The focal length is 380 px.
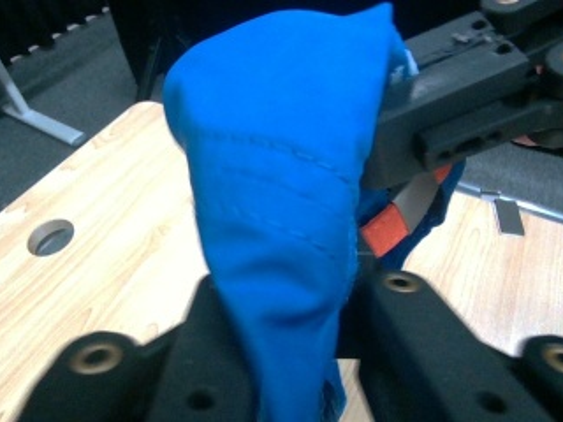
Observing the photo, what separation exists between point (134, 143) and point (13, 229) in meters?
0.178

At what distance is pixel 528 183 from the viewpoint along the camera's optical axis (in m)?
1.241

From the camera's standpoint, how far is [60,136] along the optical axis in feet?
4.865

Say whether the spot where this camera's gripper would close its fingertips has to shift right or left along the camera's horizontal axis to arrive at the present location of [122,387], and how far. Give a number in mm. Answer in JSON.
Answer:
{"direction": "left", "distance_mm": 29}

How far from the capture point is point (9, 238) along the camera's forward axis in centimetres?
39.8

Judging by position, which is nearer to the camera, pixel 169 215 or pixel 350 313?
pixel 350 313

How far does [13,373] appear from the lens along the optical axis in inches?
11.96

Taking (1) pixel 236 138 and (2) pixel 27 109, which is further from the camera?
(2) pixel 27 109

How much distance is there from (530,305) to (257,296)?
1.141 feet

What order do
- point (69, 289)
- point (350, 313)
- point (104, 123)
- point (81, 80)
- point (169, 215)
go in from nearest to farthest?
point (350, 313), point (69, 289), point (169, 215), point (104, 123), point (81, 80)

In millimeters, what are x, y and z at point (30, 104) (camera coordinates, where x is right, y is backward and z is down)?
(-1162, -1689, -494)

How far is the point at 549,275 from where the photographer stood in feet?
1.164

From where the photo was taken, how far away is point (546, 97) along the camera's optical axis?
0.066 m

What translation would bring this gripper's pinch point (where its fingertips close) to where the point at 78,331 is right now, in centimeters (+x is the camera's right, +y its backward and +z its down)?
(-18.3, -21.4, 10.0)

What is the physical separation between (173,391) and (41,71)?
233.4 centimetres

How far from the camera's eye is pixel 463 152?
7.3 centimetres

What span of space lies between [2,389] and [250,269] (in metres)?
0.343

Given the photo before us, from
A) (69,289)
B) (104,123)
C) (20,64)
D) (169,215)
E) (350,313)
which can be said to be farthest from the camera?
(20,64)

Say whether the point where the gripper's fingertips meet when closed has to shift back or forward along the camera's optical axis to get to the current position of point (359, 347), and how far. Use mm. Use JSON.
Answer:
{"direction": "back", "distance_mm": 19}

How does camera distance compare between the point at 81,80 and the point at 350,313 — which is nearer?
the point at 350,313

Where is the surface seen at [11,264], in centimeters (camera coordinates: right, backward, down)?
(-27.9, -37.5, 5.6)

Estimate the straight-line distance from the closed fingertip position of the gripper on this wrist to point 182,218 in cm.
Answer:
31.7

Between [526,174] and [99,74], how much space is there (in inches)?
73.71

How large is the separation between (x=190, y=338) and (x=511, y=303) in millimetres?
346

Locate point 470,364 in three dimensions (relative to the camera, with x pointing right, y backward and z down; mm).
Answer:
(30, -63, 25)

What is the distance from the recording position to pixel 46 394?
0.059 metres

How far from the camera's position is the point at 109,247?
388 mm
